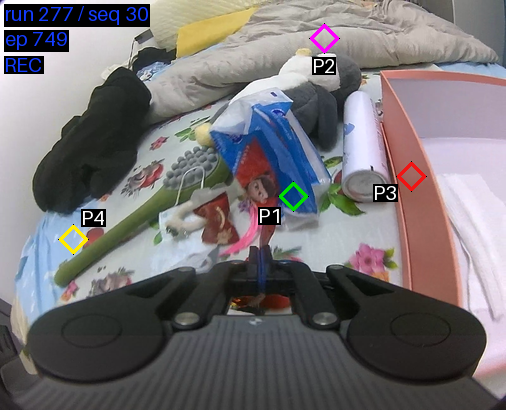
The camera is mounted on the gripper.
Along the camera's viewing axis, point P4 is 43 centimetres out.
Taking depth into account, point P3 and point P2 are 48 centimetres apart.
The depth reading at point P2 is 47 centimetres.
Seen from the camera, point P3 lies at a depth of 18 centimetres.
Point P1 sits 26 centimetres from the camera.
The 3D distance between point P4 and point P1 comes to 52 centimetres.
